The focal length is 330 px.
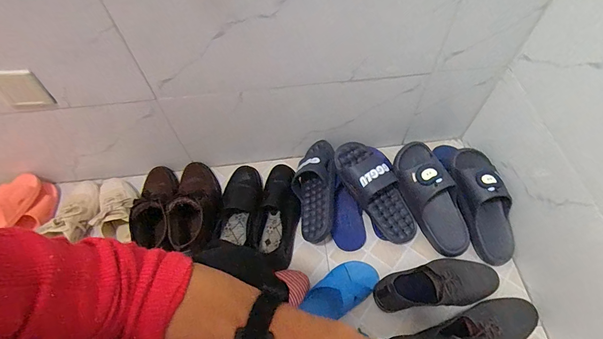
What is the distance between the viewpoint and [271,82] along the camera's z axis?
2.444ft

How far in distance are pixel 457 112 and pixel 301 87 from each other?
438 millimetres

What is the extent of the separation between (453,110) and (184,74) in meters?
0.67

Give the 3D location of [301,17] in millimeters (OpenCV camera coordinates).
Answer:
(1, -287, 629)

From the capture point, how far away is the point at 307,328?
300 mm

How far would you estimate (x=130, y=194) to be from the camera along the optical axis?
930 mm

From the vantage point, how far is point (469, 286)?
76.2 cm

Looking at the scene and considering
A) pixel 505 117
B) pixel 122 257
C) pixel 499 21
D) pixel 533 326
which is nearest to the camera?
pixel 122 257

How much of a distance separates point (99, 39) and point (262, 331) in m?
0.62

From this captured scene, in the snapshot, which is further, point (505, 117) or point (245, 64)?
point (505, 117)

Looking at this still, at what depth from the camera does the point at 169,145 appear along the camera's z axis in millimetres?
911

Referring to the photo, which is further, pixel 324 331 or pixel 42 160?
pixel 42 160

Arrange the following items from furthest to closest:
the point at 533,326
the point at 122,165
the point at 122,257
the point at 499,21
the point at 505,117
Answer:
the point at 122,165 → the point at 505,117 → the point at 533,326 → the point at 499,21 → the point at 122,257

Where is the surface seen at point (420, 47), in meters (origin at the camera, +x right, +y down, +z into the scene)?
(0.251, -0.255, 0.701)

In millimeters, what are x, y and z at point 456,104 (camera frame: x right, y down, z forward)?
(399, -168, 862)

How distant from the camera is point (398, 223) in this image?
0.83 meters

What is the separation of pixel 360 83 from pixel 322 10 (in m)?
0.20

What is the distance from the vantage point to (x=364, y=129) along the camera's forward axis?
0.92 m

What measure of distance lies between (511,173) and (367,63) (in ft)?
1.42

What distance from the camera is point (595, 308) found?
0.64 meters

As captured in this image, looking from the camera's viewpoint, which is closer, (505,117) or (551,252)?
(551,252)

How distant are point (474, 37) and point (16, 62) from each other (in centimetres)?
95.4

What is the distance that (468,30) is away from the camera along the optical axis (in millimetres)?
661
